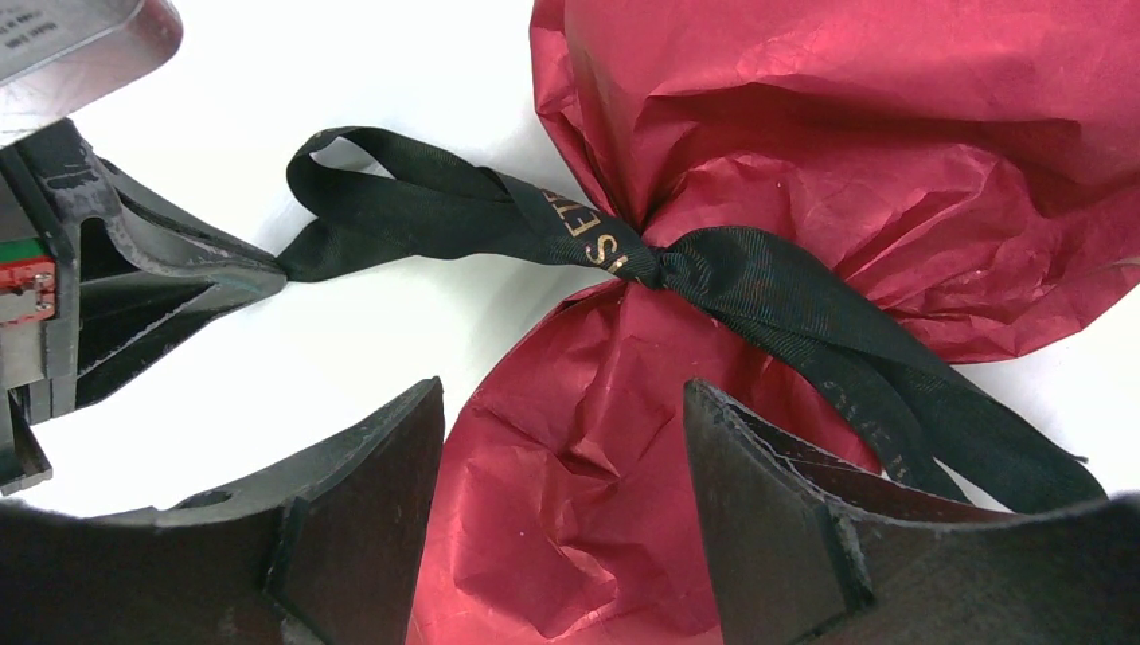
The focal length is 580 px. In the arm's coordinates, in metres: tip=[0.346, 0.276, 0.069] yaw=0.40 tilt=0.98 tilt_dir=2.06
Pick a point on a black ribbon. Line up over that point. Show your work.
Black ribbon: at (449, 211)
Where the gripper would land: (575, 387)
Error right in the image ≈ -0.045 m
Error up in the image ≈ 0.060 m
Image right, in the arm's axes = (cos(yaw), sin(yaw)) = (cos(0.40), sin(0.40)) = (0.921, 0.389)
Image up, in the arm's axes = (-sin(yaw), cos(yaw)) = (-0.389, 0.921)
Move = error right × image right + error up × image up = -0.045 × (0.921, 0.389) + 0.060 × (-0.389, 0.921) = (-0.065, 0.038) m
New position = tip + move = (0.346, 0.276) + (-0.065, 0.038) = (0.281, 0.314) m
Distance to move = √((-0.065)² + 0.038²) = 0.075 m
Lined up to begin with (within 0.02 m)? 0.075 ≥ 0.02, so no
